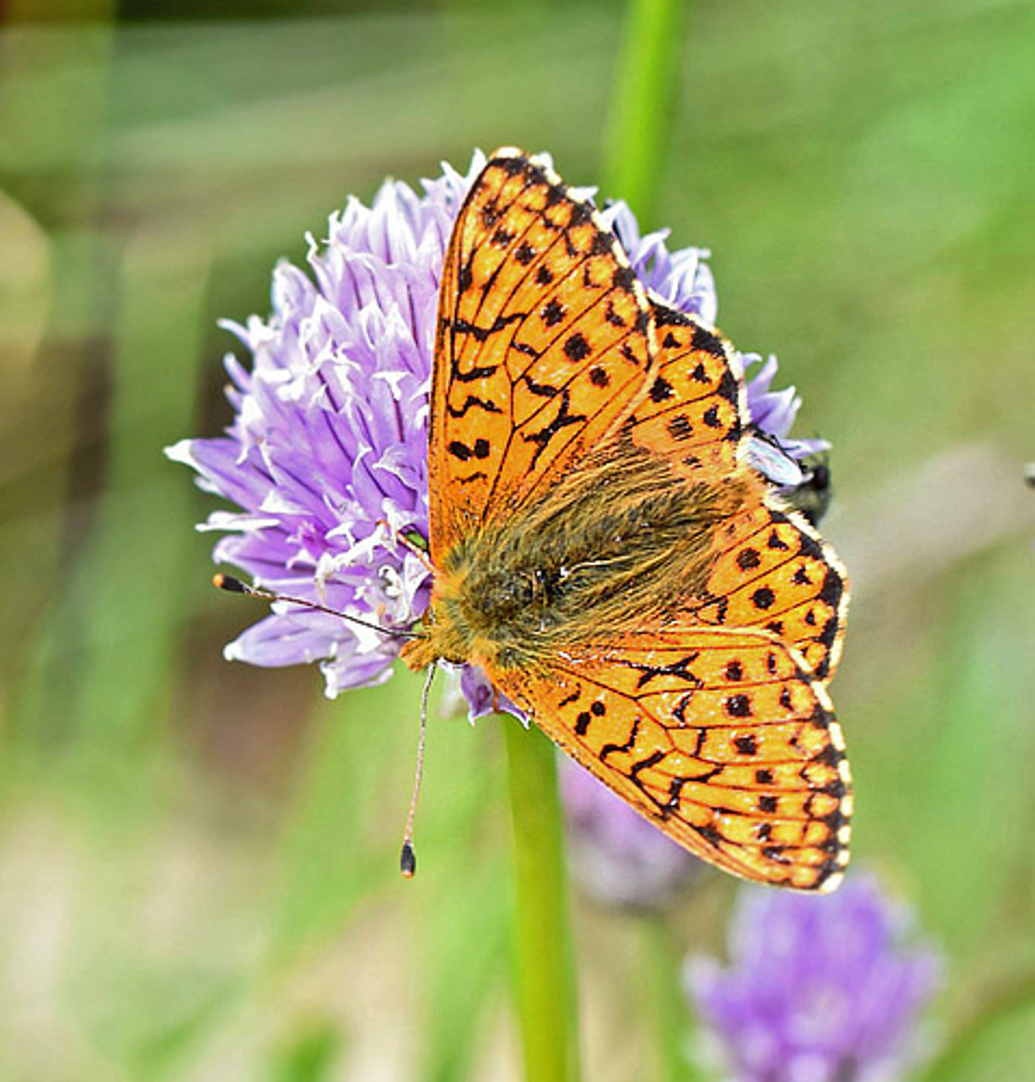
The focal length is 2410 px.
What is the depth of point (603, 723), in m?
0.119
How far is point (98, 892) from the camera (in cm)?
18.7
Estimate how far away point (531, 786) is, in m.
0.121
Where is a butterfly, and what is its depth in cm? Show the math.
Position in the image: (624, 539)
Opposite edges: (475, 182), (780, 883)
Span in pixels = √((780 − 475)² + (883 − 182)²) = 764 px
Actual span ≈ 3.9 cm
Depth = focal length × actual span / span in pixels = 2410 × 3.9 / 764 = 12.3 cm
